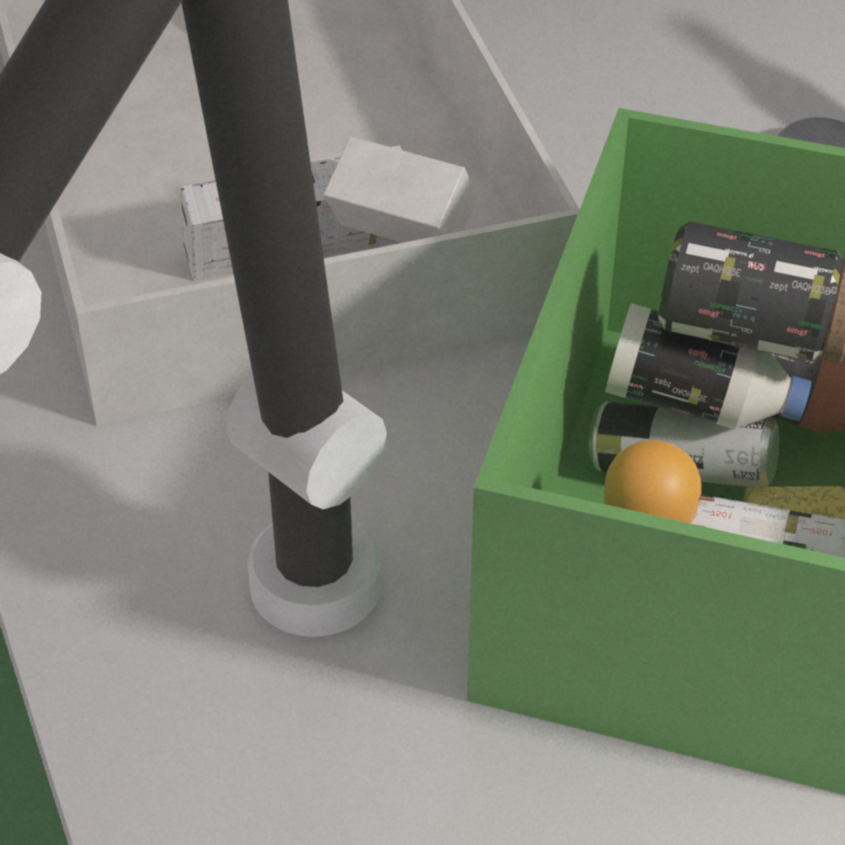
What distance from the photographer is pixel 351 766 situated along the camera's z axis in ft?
4.065

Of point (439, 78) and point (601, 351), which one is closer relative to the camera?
point (601, 351)

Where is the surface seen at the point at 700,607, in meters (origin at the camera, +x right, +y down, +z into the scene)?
(0.171, 0.113, 1.133)

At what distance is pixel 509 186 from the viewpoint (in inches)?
63.33

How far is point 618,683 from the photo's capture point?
121.1cm

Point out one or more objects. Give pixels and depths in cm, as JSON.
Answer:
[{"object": "box", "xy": [399, 193], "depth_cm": 145.8}, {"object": "jar", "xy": [755, 293], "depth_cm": 124.3}]

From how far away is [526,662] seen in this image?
1225 millimetres

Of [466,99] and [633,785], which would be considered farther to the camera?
[466,99]

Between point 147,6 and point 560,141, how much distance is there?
86.9cm

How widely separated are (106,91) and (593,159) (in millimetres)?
860

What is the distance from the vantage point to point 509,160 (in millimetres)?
1595

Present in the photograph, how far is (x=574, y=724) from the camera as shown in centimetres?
125.8

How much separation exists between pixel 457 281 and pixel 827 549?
0.388m

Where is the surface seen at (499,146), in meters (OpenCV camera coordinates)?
(0.068, -0.241, 1.613)

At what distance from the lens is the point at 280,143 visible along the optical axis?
3.302ft

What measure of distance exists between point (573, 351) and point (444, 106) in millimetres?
473

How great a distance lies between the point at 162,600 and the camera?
4.388 ft
